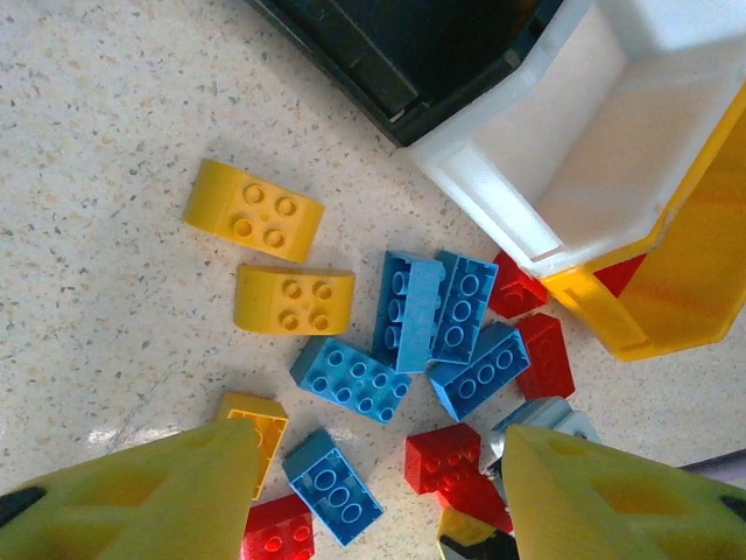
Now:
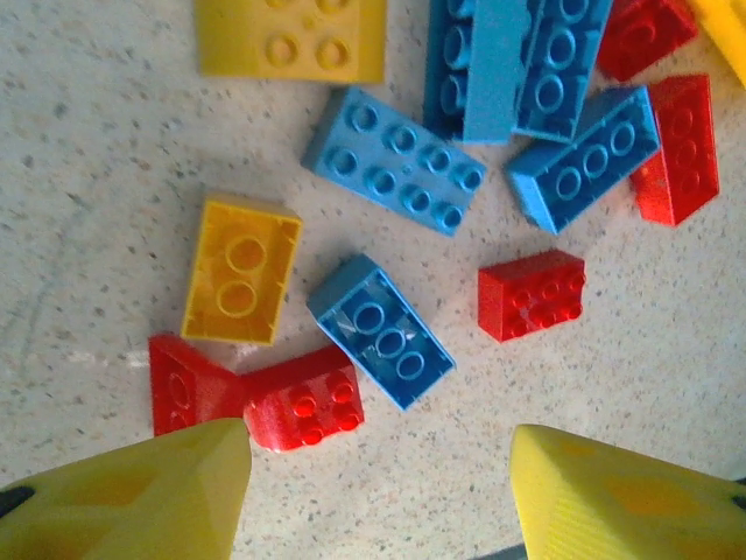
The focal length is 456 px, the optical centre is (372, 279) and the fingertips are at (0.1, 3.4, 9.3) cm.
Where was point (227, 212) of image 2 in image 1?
[242, 415]
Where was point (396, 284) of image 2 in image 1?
[346, 452]
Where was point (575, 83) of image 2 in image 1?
[471, 329]
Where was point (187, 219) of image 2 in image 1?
[209, 408]
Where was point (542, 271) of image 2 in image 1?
[449, 444]
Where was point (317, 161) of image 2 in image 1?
[302, 380]
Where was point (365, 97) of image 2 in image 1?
[336, 344]
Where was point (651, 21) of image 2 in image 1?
[520, 292]
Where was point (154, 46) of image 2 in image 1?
[209, 307]
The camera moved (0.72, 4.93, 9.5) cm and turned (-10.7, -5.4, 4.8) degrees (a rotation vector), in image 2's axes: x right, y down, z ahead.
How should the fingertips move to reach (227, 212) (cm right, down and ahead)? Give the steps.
Match in image 1: (242, 415)
Lens distortion: small
Corrected for the turn = (242, 415) rotated by (10.7, 5.4, -4.8) degrees = (299, 332)
Shift in y = 332 - 212 = 120 px
Pixels from centre = 332 - 279 = 53 px
Depth = (focal length · move down - pixels from centre · move ahead) / shift = (456 · 4.93 - 53 · 9.5) / 120 = (2248.08 - 503.5) / 120 = 1744.58 / 120 = 14.5 cm
Right of the camera = (x - centre x) · depth / focal length = (227 - 372) · 14.5 / 456 = -4.6 cm
Down from the camera = (y - centre y) · depth / focal length = (212 - 279) · 14.5 / 456 = -2.1 cm
Offset = (right, down, depth) - fingertips = (-4.6, -2.1, 14.5) - (0.1, 3.4, 9.3) = (-4.7, -5.5, 5.2) cm
Between the fingers? no
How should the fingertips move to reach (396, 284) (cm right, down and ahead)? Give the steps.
Match in image 1: (346, 452)
Lens distortion: small
Corrected for the turn = (346, 452) rotated by (10.7, 5.4, -4.8) degrees = (400, 360)
Shift in y = 360 - 284 = 76 px
Pixels from centre = 360 - 279 = 81 px
Depth = (focal length · move down - pixels from centre · move ahead) / shift = (456 · 4.93 - 81 · 9.5) / 76 = (2248.08 - 769.5) / 76 = 1478.58 / 76 = 19.5 cm
Right of the camera = (x - centre x) · depth / focal length = (396 - 372) · 19.5 / 456 = 1.0 cm
Down from the camera = (y - centre y) · depth / focal length = (284 - 279) · 19.5 / 456 = 0.2 cm
Offset = (right, down, depth) - fingertips = (1.0, 0.2, 19.5) - (0.1, 3.4, 9.3) = (0.9, -3.2, 10.2) cm
Between the fingers? no
